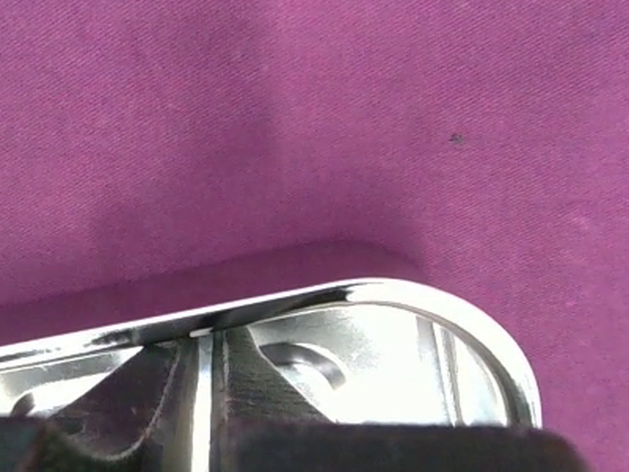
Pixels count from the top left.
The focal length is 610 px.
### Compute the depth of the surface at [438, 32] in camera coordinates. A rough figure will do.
0.13 m

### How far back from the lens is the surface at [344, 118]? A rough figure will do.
0.13 m

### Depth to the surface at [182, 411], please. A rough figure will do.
0.08 m

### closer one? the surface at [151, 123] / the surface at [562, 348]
the surface at [151, 123]

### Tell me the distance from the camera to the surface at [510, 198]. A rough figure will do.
0.14 m

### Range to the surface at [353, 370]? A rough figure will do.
0.15 m

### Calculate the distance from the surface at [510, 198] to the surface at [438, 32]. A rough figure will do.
0.04 m

